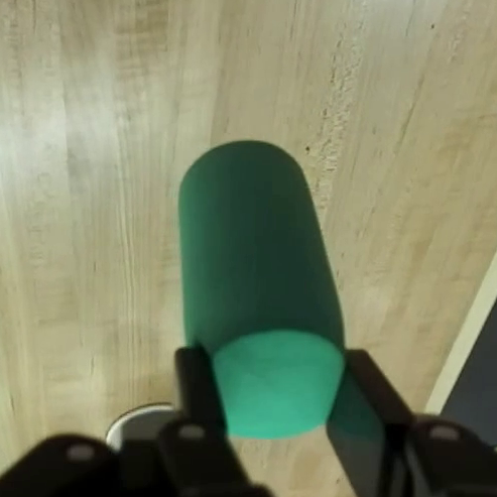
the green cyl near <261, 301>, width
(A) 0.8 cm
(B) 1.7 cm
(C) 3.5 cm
C
